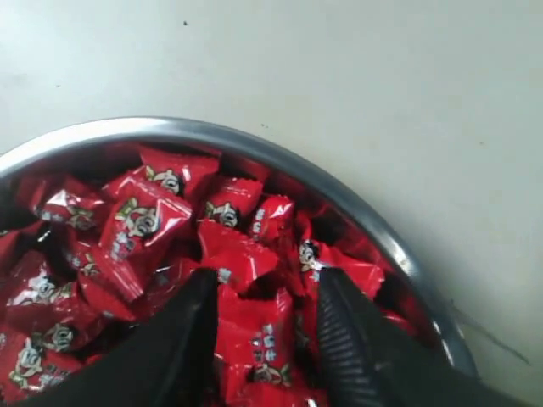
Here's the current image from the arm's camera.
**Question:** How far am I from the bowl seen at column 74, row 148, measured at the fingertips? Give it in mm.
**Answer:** The straight-line distance between the gripper tips and the bowl seen at column 74, row 148 is 92 millimetres.

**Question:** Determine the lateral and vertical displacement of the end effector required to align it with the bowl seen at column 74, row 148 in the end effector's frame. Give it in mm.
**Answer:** The alignment correction needed for the bowl seen at column 74, row 148 in the gripper frame is 71 millimetres to the left and 30 millimetres up.

